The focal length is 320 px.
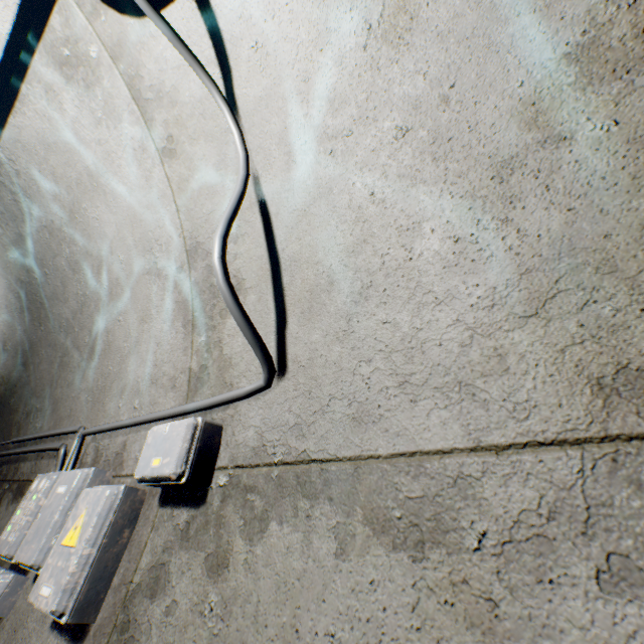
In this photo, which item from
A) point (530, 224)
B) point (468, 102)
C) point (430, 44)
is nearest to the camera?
point (530, 224)

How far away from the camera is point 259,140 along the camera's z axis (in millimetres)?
1363

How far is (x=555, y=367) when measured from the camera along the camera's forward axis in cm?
63

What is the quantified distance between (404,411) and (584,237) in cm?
54

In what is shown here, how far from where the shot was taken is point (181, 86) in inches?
60.3

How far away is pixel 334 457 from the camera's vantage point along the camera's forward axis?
85 centimetres

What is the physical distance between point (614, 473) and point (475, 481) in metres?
0.21

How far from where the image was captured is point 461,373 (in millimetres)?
741

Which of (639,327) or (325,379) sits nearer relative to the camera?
(639,327)

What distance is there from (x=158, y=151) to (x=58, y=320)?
182 cm

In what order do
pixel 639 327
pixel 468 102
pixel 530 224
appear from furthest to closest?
pixel 468 102, pixel 530 224, pixel 639 327

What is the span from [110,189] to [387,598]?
240cm

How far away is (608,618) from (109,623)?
4.45 ft

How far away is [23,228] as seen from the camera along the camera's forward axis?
260 cm

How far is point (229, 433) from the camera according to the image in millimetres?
1166

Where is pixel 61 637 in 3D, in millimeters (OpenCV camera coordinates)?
(-921, 1117, 1141)

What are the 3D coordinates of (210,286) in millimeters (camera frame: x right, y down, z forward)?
(-528, -170, 1530)

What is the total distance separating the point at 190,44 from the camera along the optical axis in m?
1.45

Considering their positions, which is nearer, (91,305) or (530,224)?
(530,224)

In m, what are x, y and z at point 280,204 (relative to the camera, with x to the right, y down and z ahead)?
(-0.17, -0.47, 1.30)

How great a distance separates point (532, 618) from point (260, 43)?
6.08ft

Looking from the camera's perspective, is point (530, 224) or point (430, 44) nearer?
point (530, 224)

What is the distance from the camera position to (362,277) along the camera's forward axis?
1019mm
